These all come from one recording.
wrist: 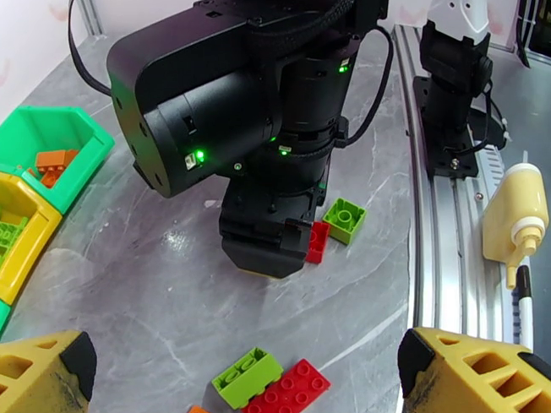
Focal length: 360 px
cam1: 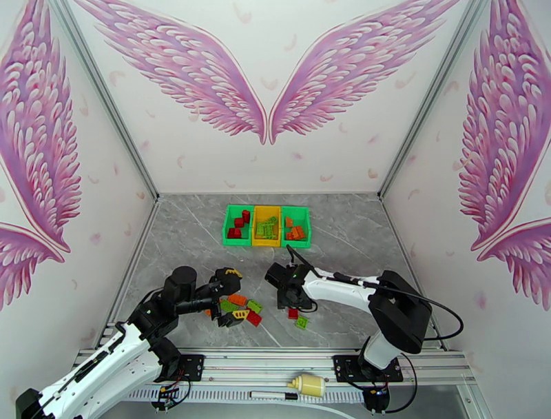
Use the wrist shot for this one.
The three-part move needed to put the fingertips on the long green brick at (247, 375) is 3 mm left, 142 mm down and 77 mm forward.
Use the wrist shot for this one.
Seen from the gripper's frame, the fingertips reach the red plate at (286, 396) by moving 26 mm right, 159 mm down and 66 mm forward.
